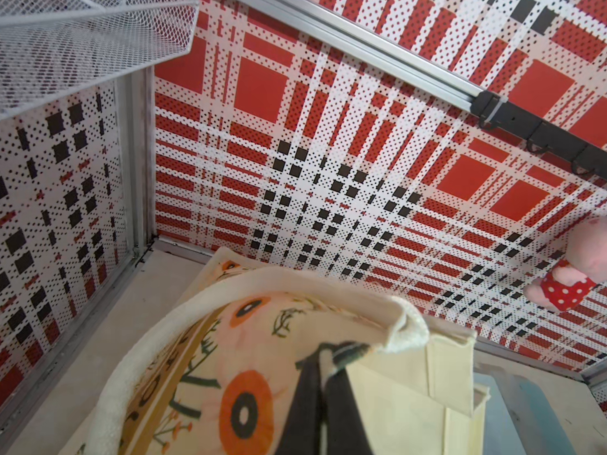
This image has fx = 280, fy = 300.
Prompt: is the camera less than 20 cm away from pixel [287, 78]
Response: No

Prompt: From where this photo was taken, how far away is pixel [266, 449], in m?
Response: 0.097 m

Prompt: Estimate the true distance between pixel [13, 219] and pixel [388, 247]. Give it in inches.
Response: 22.1 in

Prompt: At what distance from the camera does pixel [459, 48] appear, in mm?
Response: 343 mm

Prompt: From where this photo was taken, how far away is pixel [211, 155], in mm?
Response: 485 mm

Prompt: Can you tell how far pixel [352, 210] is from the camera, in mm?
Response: 535 mm

